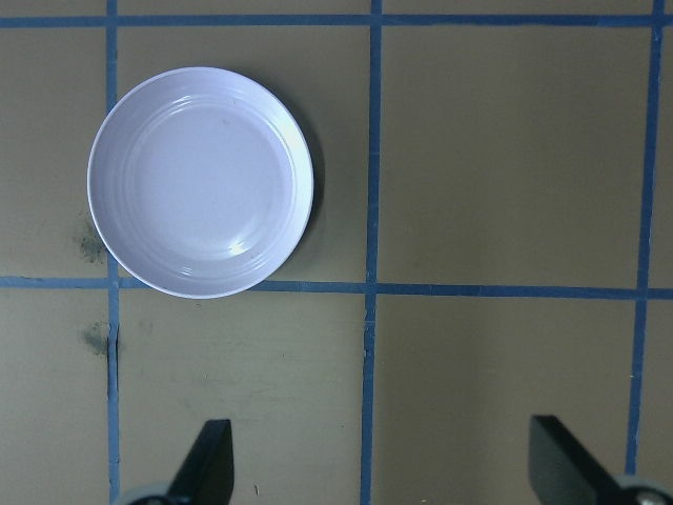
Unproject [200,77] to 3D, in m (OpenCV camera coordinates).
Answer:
(-0.122, -0.147, 0.416)

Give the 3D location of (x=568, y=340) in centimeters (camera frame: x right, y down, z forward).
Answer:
(20.1, 8.1, 43.2)

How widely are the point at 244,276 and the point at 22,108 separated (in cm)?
25.9

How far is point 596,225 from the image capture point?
16.75 inches

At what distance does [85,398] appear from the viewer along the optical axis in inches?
17.97

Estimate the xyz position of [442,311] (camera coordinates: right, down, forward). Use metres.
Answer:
(0.089, 0.056, 0.436)

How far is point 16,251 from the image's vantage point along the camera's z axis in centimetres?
45.2

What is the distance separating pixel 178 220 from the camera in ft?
1.44

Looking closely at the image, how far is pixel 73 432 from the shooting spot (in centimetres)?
45.9

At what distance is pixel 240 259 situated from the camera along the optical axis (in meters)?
0.44

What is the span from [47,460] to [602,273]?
1.779 ft

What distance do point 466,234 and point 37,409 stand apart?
434 millimetres

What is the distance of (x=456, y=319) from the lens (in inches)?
17.15

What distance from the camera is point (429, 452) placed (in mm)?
443

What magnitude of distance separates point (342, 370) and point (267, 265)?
4.66 inches

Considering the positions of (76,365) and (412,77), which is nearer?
(412,77)

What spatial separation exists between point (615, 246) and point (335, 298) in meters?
0.25

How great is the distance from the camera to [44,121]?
17.50 inches

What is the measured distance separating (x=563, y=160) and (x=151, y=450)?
45.9cm
